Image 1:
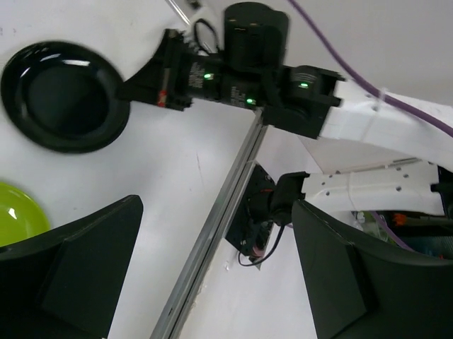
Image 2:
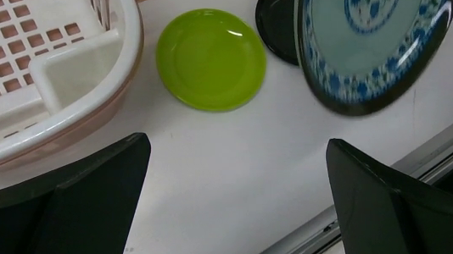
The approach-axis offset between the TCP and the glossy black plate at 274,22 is 33.8 cm.
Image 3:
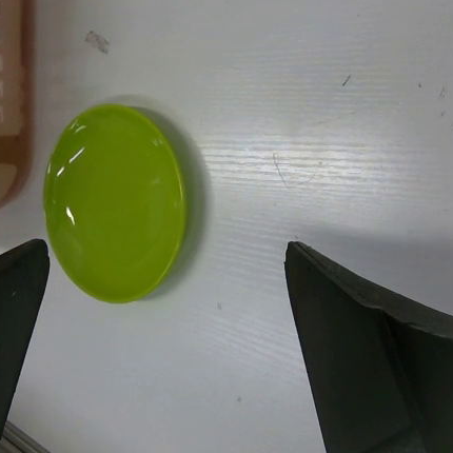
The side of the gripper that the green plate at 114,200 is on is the left.
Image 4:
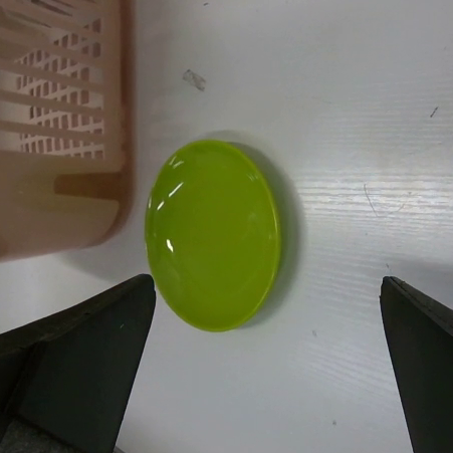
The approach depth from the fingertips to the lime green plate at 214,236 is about 12.1 cm.
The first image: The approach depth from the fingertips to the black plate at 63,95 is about 22.9 cm.
